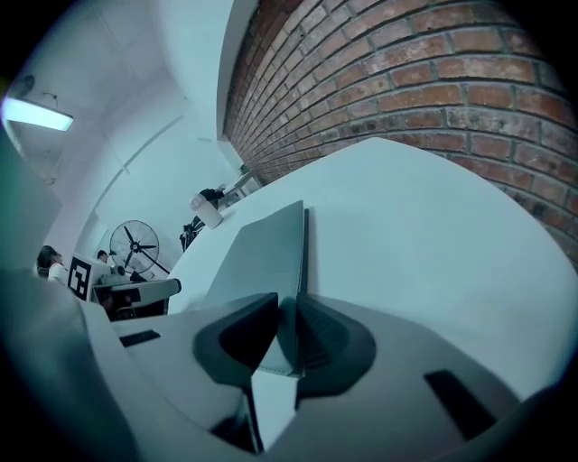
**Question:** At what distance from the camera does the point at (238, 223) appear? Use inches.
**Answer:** I'd estimate 14.3in.

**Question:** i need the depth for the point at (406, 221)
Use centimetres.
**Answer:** 11.6cm from the camera.

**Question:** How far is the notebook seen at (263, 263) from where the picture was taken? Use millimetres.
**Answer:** About 158mm.

